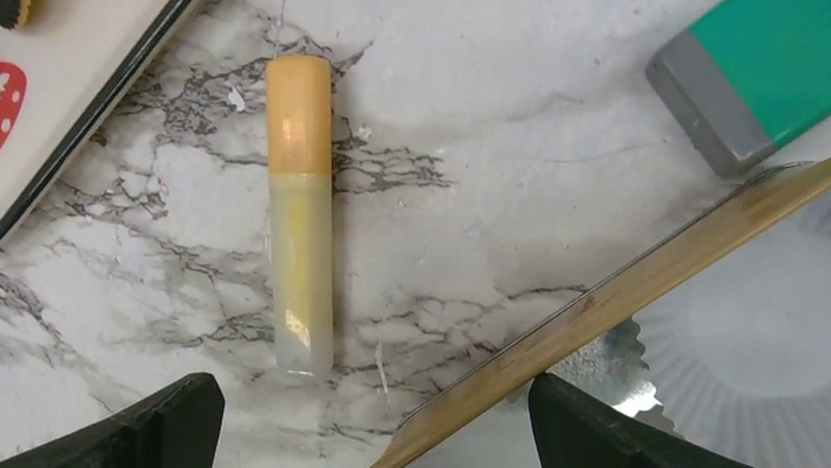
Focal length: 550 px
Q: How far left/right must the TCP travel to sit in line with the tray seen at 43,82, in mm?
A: Probably 144 millimetres to the left.
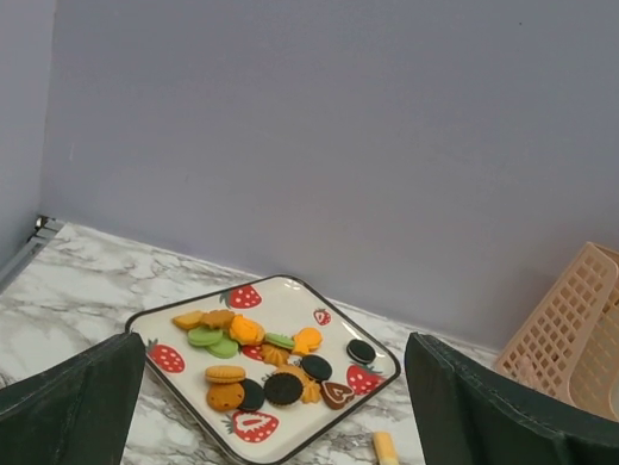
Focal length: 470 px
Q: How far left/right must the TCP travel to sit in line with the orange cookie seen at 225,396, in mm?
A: Probably 72 millimetres to the left.
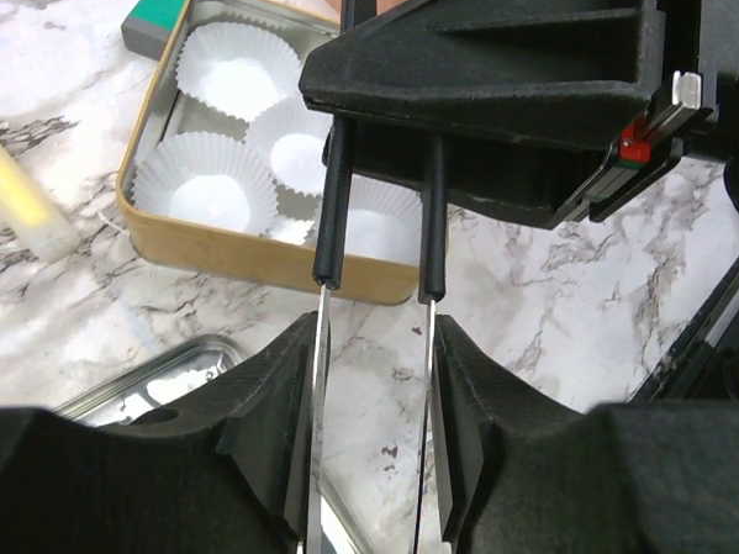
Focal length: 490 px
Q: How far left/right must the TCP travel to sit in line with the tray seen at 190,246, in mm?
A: Probably 106 millimetres to the left.
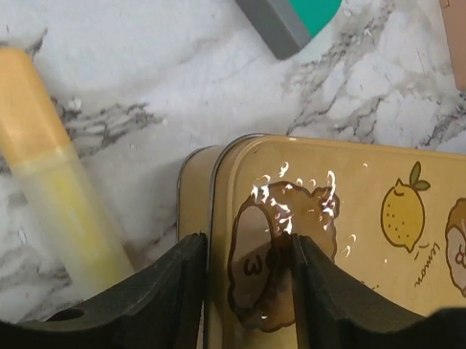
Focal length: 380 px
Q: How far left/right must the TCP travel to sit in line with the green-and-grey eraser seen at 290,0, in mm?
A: Probably 20 millimetres to the right.
